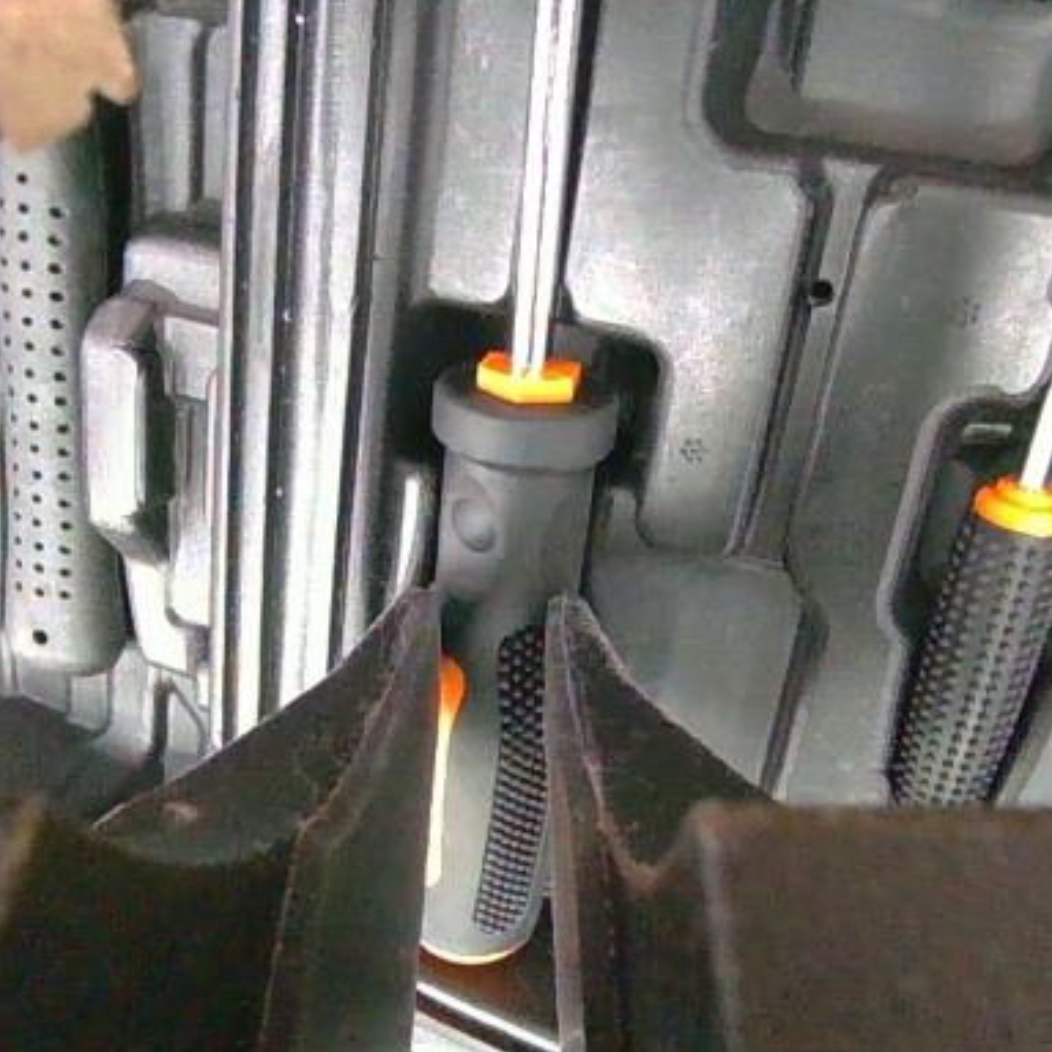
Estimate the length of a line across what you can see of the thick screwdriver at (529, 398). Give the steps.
Real size ≈ 2.3 cm
Edge pixels: (436, 396), (612, 400)
Size in the image = sqrt((612 - 436)^2 + (400 - 396)^2) = 176 px
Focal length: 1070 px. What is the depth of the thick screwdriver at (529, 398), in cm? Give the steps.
Distance from the camera = focal length * real size / size in the image = 1070 * 2.3 / 176 = 14.0 cm
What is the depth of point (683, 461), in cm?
13.7
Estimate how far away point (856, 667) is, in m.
0.138
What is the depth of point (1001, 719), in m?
0.131
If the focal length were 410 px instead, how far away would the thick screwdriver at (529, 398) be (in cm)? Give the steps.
Distance from the camera = focal length * real size / size in the image = 410 * 2.3 / 176 = 5.4 cm
